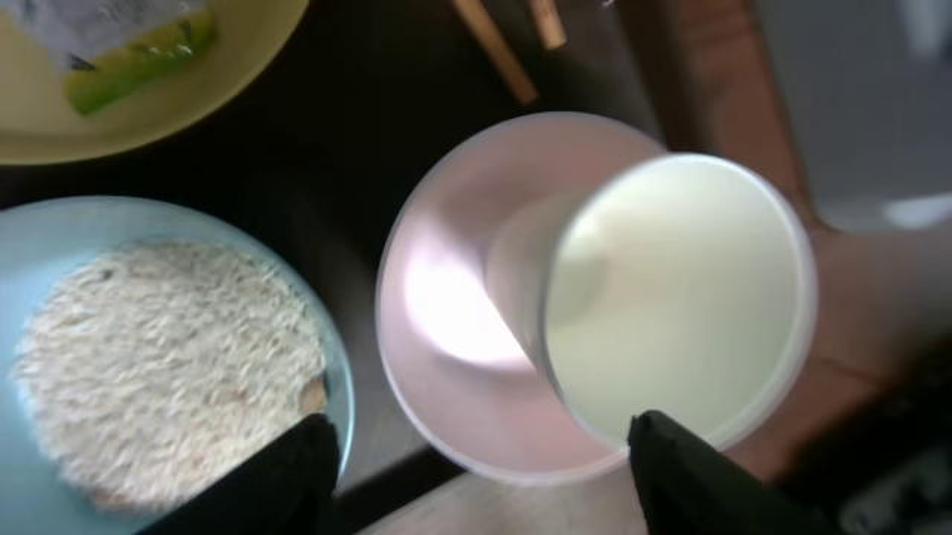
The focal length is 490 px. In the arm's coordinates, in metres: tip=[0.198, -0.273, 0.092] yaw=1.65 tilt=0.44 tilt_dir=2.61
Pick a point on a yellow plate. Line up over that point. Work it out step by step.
Yellow plate: at (48, 135)
Spot straight below the gripper: (424, 353)
Gap right in the image ≈ -0.110 m
Gap up in the image ≈ 0.067 m
Image right, in the arm's axes = (cos(yaw), sin(yaw)) = (cos(1.65), sin(1.65)) = (-0.079, 0.997)
Image up, in the arm's axes = (-sin(yaw), cos(yaw)) = (-0.997, -0.079)
Move = gap right × image right + gap up × image up = -0.110 × (-0.079, 0.997) + 0.067 × (-0.997, -0.079) = (-0.058, -0.115) m
Target = tip + move = (0.198, -0.273) + (-0.058, -0.115) = (0.140, -0.388) m
Distance to move = √((-0.058)² + (-0.115)²) = 0.129 m
Lined up before moving (within 0.02 m)? 0.129 ≥ 0.02, so no
